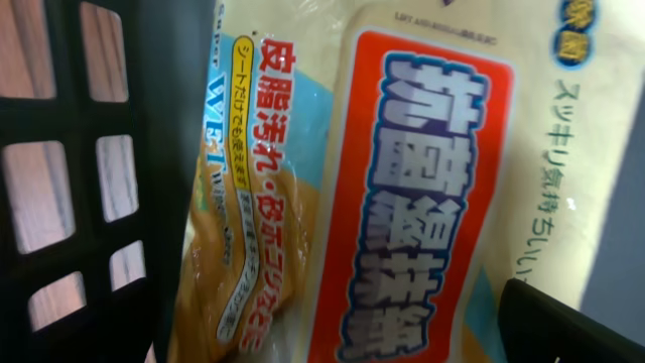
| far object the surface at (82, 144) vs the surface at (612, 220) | the surface at (612, 220) |
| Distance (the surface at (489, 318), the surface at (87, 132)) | 5.0 inches |
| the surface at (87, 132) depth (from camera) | 3.8 inches |
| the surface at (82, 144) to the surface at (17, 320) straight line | 1.9 inches |
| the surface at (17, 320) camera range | 3.2 inches |
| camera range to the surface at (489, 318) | 3.5 inches |
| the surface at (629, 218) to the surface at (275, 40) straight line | 5.4 inches |
